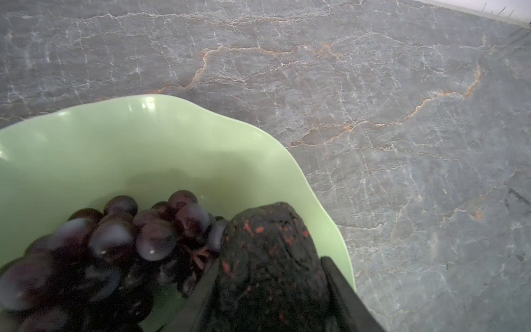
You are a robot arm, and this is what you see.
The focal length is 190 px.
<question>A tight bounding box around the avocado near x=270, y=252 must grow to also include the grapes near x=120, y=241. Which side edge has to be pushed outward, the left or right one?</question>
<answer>left</answer>
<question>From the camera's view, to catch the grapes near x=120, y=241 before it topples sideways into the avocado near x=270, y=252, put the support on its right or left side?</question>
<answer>right</answer>
